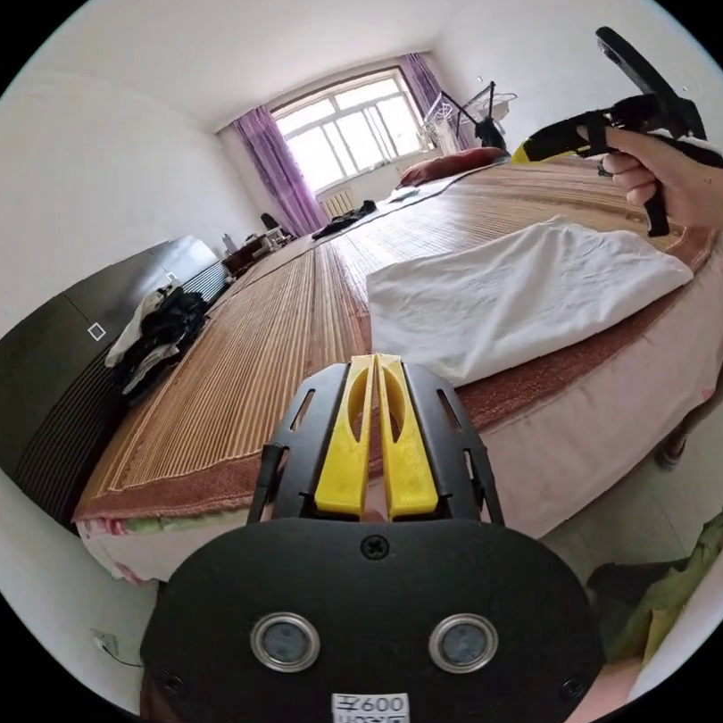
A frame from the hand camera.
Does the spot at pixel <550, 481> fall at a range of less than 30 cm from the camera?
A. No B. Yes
B. Yes
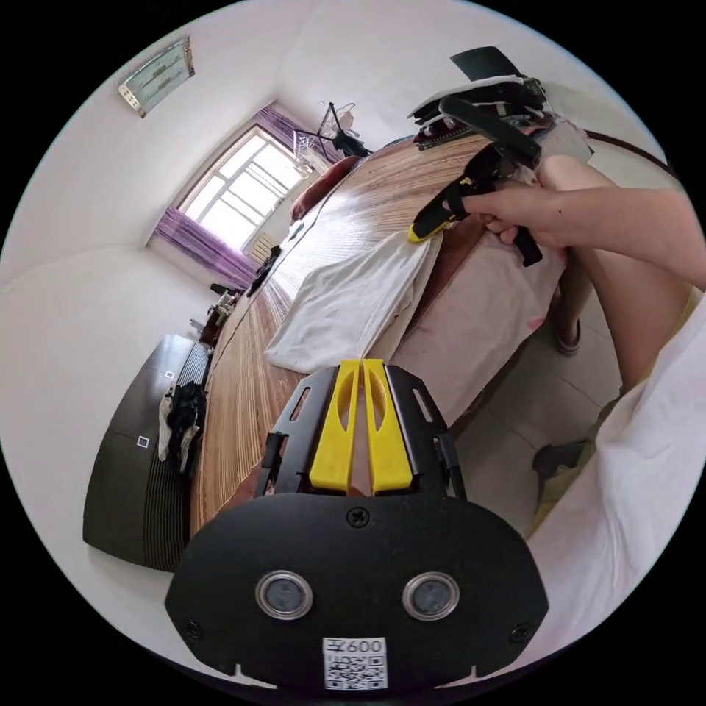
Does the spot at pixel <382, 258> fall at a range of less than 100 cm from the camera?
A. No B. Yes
B. Yes
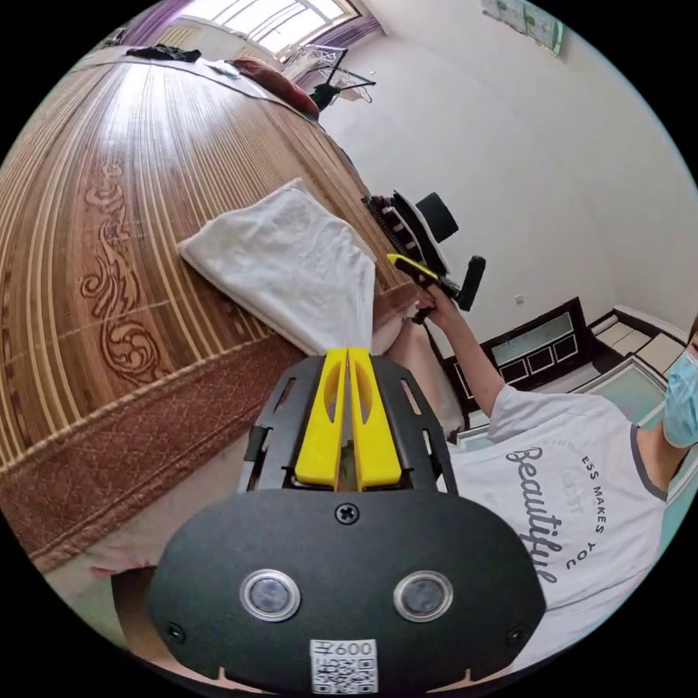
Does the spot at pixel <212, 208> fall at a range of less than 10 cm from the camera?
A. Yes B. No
B. No
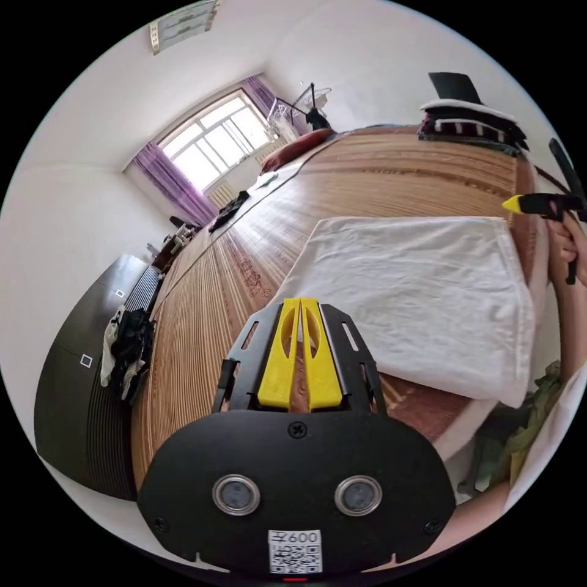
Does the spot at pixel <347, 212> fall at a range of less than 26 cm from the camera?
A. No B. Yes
A. No
